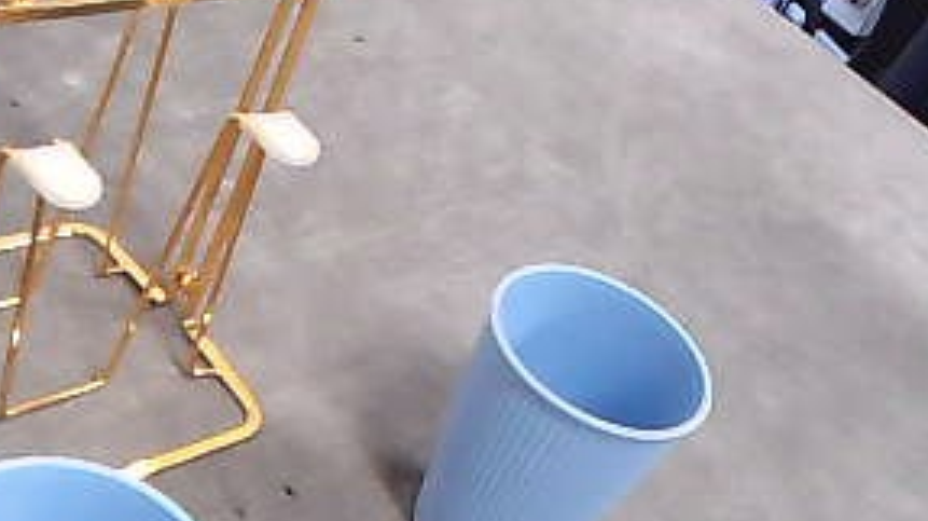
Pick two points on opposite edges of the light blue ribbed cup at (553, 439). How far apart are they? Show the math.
True span ≈ 6.8 cm
Endpoints: (473, 359), (615, 501)
Span in pixels = √((615 − 473)² + (501 − 359)²) = 201 px
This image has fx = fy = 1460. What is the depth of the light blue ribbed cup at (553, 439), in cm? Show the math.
Distance from the camera = focal length × true span / span in pixels = 1460 × 6.8 / 201 = 49.4 cm
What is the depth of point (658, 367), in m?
0.529
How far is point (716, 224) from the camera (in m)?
0.797
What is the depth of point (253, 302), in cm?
62.5
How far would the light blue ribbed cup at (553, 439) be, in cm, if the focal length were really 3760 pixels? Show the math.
Distance from the camera = focal length × true span / span in pixels = 3760 × 6.8 / 201 = 127.2 cm
